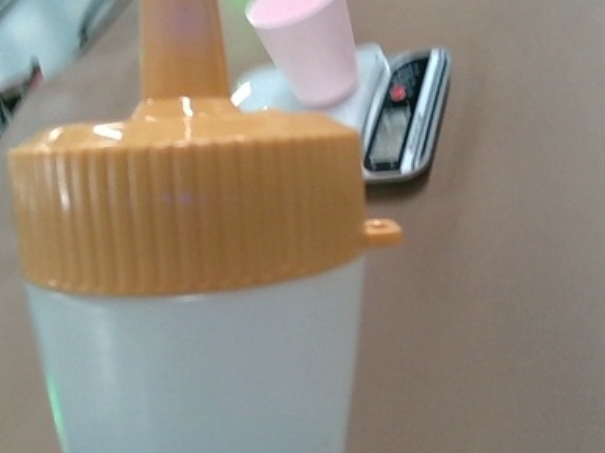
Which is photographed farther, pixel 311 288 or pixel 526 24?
pixel 526 24

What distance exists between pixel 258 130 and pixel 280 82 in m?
0.49

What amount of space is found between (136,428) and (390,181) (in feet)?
1.32

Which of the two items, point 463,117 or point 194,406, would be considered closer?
point 194,406

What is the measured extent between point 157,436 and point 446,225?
358 mm

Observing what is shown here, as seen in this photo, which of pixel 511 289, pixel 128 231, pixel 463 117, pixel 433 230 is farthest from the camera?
pixel 463 117

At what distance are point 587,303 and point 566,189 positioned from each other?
0.09 m

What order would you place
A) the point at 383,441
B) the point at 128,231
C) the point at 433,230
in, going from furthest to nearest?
1. the point at 433,230
2. the point at 383,441
3. the point at 128,231

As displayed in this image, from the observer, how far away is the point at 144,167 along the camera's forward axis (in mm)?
71

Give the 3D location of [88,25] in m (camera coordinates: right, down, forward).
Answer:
(-0.357, -0.334, 1.013)

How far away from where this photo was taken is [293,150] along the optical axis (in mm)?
77

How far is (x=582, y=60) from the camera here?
469mm

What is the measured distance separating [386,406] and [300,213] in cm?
29.0

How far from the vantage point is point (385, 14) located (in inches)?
24.90

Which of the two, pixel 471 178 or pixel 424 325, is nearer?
pixel 424 325

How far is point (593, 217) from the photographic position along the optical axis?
37.3 centimetres

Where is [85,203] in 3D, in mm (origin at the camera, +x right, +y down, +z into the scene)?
(-26, -3, 72)

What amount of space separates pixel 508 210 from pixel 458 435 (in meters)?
0.16

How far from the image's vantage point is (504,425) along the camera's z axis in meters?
0.31

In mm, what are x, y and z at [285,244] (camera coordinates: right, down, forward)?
(-2, 2, 77)

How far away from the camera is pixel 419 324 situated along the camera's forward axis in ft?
1.22

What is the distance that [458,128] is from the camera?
0.47 metres

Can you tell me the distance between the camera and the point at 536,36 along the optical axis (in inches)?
20.08
